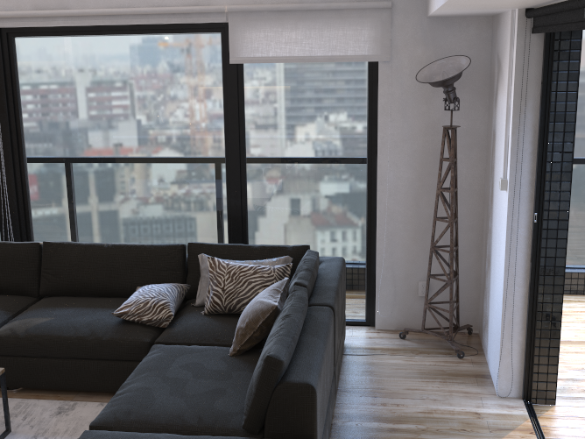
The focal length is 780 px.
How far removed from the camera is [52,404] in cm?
422

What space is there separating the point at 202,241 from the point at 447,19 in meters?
2.18

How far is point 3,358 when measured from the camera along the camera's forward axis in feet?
14.2

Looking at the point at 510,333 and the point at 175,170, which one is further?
the point at 175,170

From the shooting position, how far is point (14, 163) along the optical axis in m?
5.43

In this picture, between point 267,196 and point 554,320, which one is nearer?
point 554,320

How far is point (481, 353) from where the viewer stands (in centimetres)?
487

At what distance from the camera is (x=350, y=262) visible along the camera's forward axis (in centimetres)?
533

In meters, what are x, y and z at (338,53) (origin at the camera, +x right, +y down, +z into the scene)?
(0.29, -1.05, 4.94)

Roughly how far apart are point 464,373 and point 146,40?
116 inches

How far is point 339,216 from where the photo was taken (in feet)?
17.3

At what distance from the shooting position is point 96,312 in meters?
4.58

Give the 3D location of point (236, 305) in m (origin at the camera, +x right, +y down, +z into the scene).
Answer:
(-0.32, 0.49, 4.43)

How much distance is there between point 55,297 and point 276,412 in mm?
2334

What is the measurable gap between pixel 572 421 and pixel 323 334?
147 cm

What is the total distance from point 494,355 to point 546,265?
661 millimetres

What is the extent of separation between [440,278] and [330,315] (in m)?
1.49

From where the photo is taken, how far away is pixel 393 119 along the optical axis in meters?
5.00

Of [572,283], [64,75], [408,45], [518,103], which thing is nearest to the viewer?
[518,103]

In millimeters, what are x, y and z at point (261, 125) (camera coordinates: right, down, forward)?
(-208, -625, 5196)

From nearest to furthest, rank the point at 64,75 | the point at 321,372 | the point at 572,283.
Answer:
the point at 321,372 < the point at 64,75 < the point at 572,283

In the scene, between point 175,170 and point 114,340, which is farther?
point 175,170

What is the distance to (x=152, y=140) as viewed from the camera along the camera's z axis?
531cm
